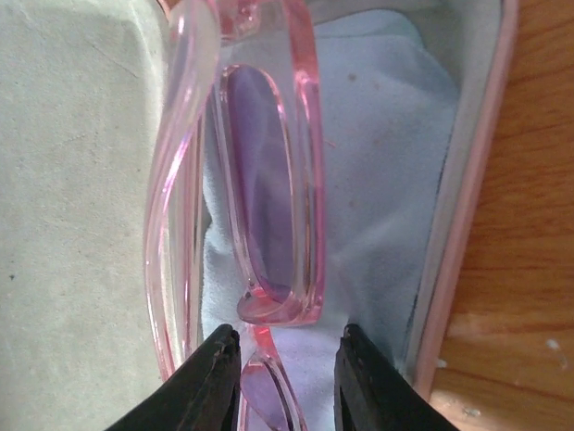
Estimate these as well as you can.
Depth check: which is nearer the camera, the point at (173,244) or the point at (401,157)?
The point at (401,157)
Depth check: which is nearer the camera, the point at (333,351) or the point at (510,228)?
The point at (510,228)
Tell me the distance between the light-blue cloth at pixel (385,162) and the point at (510,228). I need it in centimeters.
2.8 cm
distance from camera to the light-blue cloth at pixel (385,162)? I need it in centimeters.
7.9 cm
Measure how far the point at (173,244) and the point at (189,60) are from each other. I need it in centimeters.
5.1 cm
Let me know the depth of the point at (189,60). I need it in centimeters.
9.0 cm
